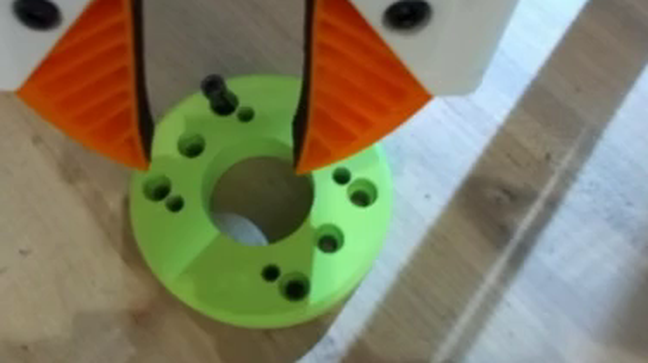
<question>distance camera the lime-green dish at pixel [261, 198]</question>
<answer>23 cm</answer>
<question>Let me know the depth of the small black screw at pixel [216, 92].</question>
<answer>22 cm</answer>
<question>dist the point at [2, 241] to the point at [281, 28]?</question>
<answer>14 cm</answer>
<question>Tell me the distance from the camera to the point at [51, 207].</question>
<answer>23 cm</answer>
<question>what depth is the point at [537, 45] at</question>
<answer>25 cm</answer>
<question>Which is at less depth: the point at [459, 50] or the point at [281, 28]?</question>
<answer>the point at [459, 50]</answer>
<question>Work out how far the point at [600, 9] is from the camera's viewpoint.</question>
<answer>26 cm</answer>
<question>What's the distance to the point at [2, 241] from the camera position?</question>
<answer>22 cm</answer>
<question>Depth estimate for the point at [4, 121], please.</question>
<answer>24 cm</answer>
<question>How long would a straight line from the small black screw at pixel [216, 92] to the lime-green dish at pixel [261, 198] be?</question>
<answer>4 cm</answer>
